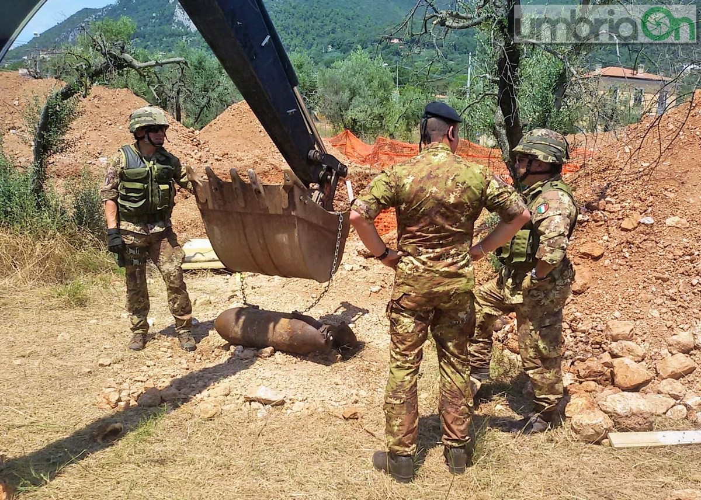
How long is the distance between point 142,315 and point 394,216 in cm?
520

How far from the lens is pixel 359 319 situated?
5.60 meters

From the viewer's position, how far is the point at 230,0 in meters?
3.29

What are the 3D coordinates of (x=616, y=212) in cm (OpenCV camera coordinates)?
(298, -42, 607)

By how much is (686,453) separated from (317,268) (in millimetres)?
2762

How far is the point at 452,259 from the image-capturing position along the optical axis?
2.98 metres

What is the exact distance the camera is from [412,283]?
9.87 feet

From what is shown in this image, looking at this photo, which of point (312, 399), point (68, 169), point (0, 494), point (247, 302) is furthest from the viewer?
point (68, 169)

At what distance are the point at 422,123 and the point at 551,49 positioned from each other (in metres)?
2.43

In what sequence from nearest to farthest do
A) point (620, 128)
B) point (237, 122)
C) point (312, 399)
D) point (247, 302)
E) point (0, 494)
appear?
point (0, 494) < point (312, 399) < point (620, 128) < point (247, 302) < point (237, 122)

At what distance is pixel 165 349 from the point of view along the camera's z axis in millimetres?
4957

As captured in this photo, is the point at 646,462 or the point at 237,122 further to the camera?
the point at 237,122

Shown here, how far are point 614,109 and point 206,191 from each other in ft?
11.6

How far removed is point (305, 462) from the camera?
10.8 ft

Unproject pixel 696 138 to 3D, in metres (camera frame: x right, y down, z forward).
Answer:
(4.09, -1.32, 6.41)

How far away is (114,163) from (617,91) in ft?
14.9

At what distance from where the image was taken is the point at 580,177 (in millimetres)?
6969

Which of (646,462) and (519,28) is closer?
(646,462)

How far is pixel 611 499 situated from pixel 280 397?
220 centimetres

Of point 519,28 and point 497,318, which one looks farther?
point 519,28

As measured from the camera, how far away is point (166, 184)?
4918 millimetres

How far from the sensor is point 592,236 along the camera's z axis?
239 inches

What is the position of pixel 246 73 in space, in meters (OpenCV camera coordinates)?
(-0.69, -1.16, 3.59)
